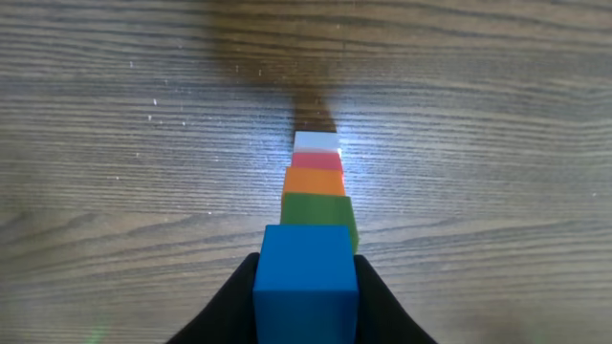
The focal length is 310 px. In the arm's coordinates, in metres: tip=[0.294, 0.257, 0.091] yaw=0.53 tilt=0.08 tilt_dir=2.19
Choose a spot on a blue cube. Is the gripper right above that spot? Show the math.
Blue cube: at (306, 272)
Going straight down, the gripper lands at: (305, 271)
Error right in the picture ~ 0.000 m
Error up in the picture ~ 0.013 m
Picture right, in the arm's axes = (cos(yaw), sin(yaw)) = (cos(0.53), sin(0.53)) = (0.863, 0.506)
Picture up, in the arm's axes = (-sin(yaw), cos(yaw)) = (-0.506, 0.863)
Move = error right * picture right + error up * picture up = 0.000 * (0.863, 0.506) + 0.013 * (-0.506, 0.863) = (-0.007, 0.011) m
New position = tip + move = (0.294, 0.257) + (-0.007, 0.011) = (0.287, 0.268) m
Distance to move = sqrt((-0.007)**2 + 0.011**2) = 0.013 m
Lined up (within 0.02 m)? 0.013 < 0.02, so yes
